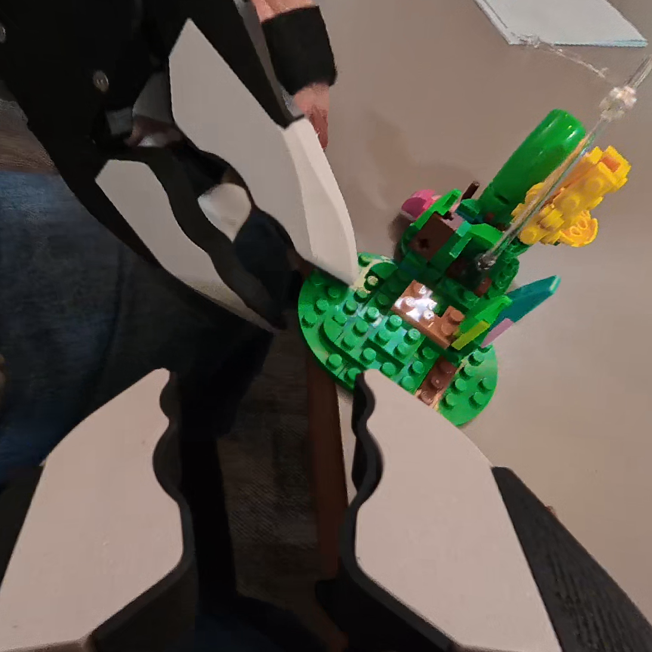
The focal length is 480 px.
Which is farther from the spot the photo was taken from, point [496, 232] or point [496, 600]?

point [496, 232]

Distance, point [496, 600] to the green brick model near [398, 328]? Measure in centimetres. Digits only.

11.4

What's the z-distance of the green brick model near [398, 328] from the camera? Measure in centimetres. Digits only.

17.4

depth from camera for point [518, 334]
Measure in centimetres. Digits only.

20.6

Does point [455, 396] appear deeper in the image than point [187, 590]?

yes

